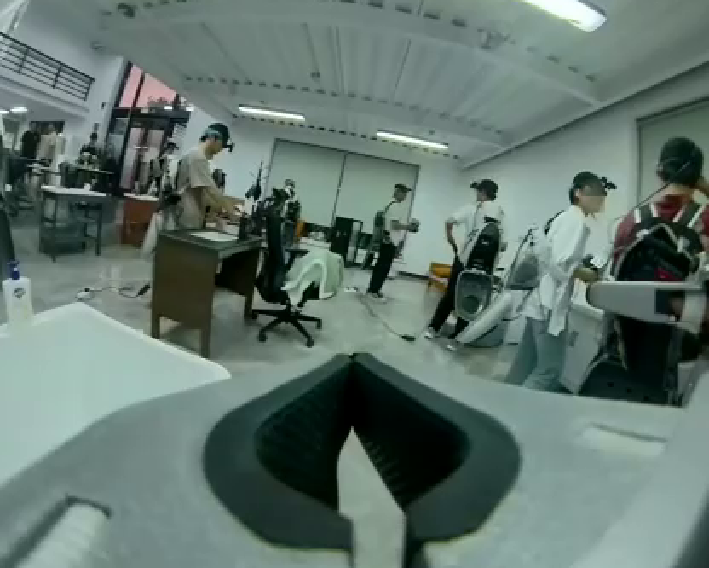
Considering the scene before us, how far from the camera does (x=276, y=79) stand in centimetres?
296.7

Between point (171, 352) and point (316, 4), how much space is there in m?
2.624

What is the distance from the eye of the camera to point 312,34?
187.4cm

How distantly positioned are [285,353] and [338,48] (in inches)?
122.26

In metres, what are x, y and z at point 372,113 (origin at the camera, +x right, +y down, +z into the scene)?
(0.275, -2.557, 3.319)

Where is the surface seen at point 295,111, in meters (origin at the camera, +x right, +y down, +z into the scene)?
(-1.015, -2.862, 3.636)

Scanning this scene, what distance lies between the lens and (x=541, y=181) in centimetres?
283.7

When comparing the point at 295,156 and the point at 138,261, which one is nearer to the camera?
the point at 138,261

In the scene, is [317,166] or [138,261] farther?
[317,166]

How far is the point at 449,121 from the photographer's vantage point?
3.298m

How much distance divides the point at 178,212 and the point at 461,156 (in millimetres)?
4475

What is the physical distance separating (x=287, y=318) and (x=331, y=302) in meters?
1.079

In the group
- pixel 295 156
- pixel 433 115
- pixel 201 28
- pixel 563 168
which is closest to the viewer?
pixel 201 28

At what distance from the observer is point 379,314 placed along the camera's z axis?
10.262 ft

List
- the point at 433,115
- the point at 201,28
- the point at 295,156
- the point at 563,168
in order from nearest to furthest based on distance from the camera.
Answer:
the point at 201,28, the point at 563,168, the point at 433,115, the point at 295,156

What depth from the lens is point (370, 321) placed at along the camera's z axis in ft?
9.430

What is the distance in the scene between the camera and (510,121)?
2867 millimetres

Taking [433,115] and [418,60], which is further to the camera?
[433,115]

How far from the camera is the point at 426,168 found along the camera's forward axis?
427.8cm

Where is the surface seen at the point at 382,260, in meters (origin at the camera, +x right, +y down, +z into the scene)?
(0.388, -0.324, 3.524)

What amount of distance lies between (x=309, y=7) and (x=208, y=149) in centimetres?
150.0

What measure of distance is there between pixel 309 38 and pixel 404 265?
399.3 cm

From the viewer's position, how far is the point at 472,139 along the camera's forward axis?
337.2 cm
